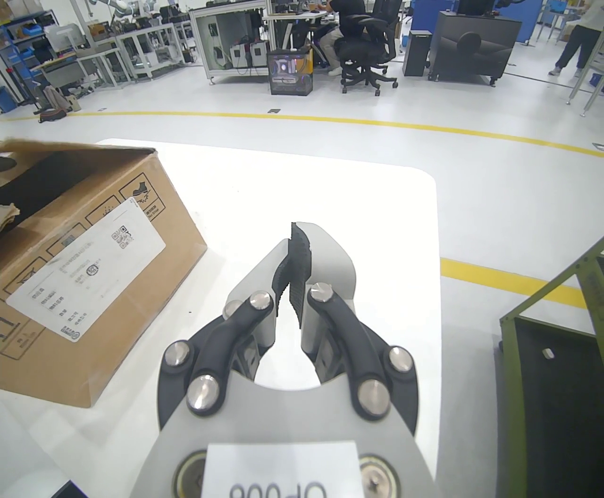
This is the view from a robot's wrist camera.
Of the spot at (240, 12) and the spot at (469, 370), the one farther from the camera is the spot at (240, 12).
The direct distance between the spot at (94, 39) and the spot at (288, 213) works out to 6.13 m.
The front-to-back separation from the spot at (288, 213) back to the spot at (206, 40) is 2.46 m.
